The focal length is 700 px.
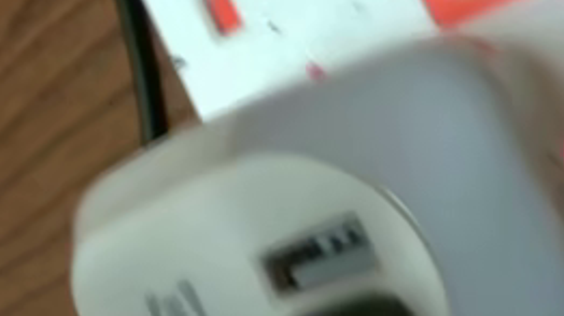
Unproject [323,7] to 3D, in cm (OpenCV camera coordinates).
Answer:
(0.6, -2.2, 10.4)

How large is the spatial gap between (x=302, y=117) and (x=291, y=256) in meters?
0.015

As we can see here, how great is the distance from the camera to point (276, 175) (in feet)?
0.246

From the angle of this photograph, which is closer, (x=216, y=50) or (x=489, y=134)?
(x=489, y=134)

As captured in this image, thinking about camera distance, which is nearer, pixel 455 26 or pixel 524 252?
pixel 524 252

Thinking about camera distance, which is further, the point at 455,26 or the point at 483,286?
the point at 455,26

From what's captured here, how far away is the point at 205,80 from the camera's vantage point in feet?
0.381

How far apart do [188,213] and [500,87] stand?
37mm

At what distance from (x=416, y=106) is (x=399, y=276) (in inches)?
0.67

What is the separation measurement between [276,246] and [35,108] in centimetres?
11.5

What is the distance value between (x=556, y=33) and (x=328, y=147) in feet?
0.129

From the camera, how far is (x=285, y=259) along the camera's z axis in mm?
77

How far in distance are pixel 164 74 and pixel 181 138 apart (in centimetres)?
6.4

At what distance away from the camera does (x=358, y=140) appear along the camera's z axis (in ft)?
0.235

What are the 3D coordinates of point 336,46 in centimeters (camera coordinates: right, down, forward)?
(0.8, -1.6, 10.4)

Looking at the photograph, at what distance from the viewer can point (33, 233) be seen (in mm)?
181

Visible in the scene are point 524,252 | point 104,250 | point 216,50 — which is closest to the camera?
point 524,252

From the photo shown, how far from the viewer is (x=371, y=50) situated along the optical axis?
10.1cm

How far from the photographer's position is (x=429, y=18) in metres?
0.097

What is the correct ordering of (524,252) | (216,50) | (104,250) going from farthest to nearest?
(216,50) → (104,250) → (524,252)

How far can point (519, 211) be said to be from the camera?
0.223 feet

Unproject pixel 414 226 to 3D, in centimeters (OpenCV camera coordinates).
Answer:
(1.3, 0.7, 6.9)

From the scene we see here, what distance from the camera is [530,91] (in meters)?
0.086
